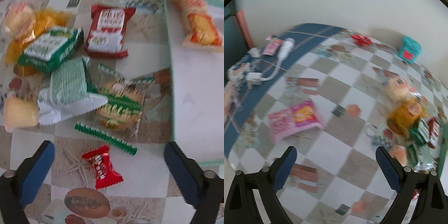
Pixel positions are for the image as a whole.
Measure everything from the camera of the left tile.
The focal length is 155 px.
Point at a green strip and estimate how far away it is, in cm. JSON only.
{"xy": [105, 136], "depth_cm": 15.0}
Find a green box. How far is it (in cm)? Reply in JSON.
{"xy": [53, 47], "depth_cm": 15.1}
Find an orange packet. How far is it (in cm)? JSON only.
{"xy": [201, 25], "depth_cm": 14.3}
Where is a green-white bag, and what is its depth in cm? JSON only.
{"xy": [70, 93], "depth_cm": 13.9}
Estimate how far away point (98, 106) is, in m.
0.14
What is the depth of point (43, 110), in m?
0.14
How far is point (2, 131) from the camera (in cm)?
18.1
